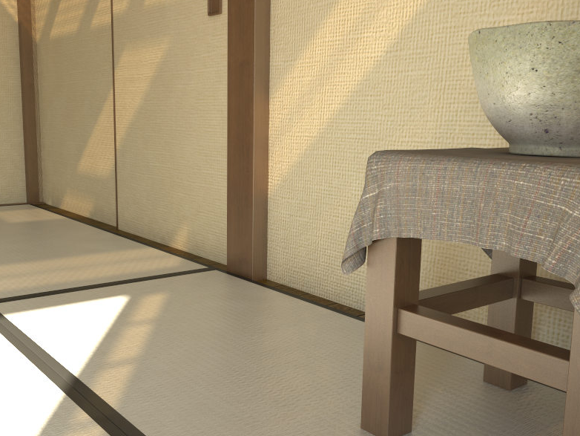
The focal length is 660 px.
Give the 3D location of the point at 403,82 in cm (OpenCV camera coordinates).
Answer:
(35, -42, 209)

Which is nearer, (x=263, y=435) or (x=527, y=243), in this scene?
(x=527, y=243)

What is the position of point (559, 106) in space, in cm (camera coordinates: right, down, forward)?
(46, -19, 114)

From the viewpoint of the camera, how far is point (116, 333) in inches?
78.1

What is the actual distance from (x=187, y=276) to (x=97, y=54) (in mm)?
1887

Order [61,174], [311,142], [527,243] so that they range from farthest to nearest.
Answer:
[61,174], [311,142], [527,243]

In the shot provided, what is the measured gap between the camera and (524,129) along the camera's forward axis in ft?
3.95

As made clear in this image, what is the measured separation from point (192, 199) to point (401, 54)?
55.9 inches

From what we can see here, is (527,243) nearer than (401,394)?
Yes

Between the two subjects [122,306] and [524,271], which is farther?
[122,306]

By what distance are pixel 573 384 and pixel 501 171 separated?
0.35m

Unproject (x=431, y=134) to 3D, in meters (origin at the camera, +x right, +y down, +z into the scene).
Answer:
(0.43, -0.25, 2.02)

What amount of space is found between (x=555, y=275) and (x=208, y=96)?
5.83 ft

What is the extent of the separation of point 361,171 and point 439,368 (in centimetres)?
77

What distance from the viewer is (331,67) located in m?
2.33

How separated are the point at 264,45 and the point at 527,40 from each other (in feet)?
5.19

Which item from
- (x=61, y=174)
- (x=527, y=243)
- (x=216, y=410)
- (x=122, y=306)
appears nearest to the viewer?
(x=527, y=243)

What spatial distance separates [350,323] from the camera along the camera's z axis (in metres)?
2.14

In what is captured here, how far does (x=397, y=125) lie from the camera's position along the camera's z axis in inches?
83.5

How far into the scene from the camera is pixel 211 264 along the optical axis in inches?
118

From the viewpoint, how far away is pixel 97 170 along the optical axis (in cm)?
409

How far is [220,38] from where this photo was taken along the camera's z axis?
2.87m

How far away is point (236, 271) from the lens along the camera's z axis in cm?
277
